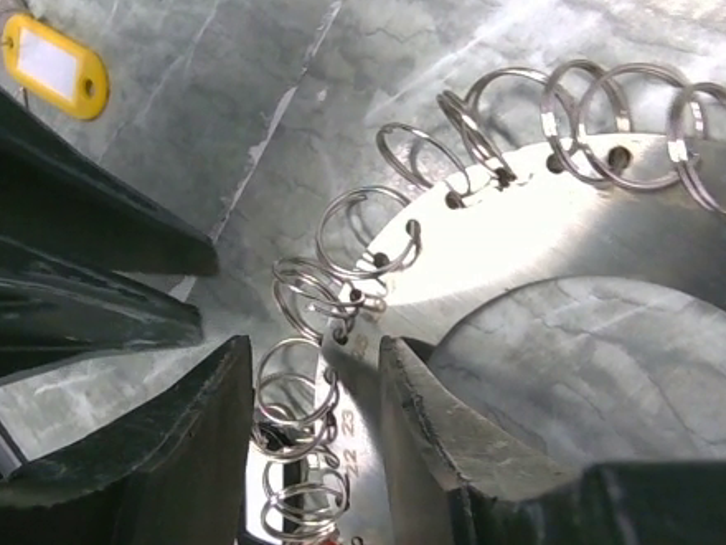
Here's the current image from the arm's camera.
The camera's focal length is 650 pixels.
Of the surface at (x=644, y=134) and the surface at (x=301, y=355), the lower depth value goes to the surface at (x=644, y=134).
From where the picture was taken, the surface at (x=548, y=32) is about 128 millimeters away.
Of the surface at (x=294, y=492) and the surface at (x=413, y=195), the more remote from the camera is the surface at (x=294, y=492).
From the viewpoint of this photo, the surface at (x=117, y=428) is 91 millimeters away.
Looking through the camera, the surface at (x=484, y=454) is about 82 millimeters away.
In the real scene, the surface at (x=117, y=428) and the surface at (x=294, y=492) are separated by 100 millimeters, point to point.
